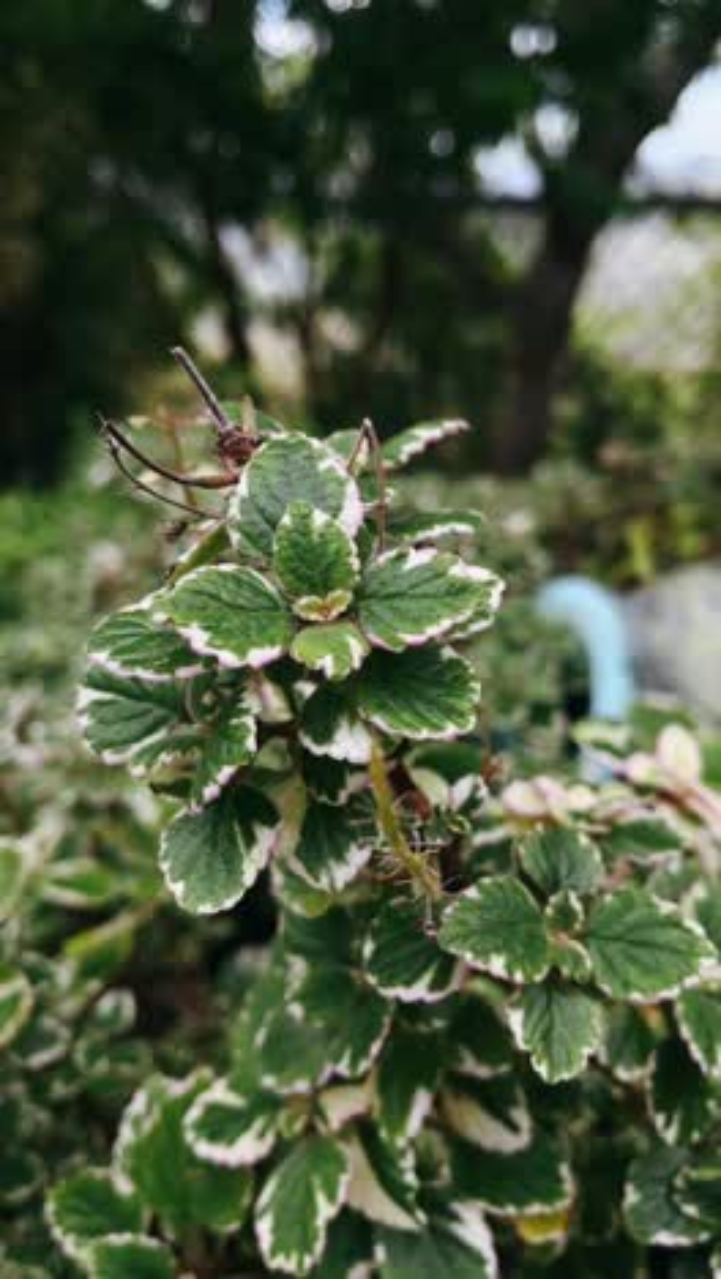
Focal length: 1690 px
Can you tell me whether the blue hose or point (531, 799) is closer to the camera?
point (531, 799)
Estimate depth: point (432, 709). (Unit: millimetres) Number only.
727
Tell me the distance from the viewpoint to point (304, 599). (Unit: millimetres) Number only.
737
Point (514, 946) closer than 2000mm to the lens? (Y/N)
Y
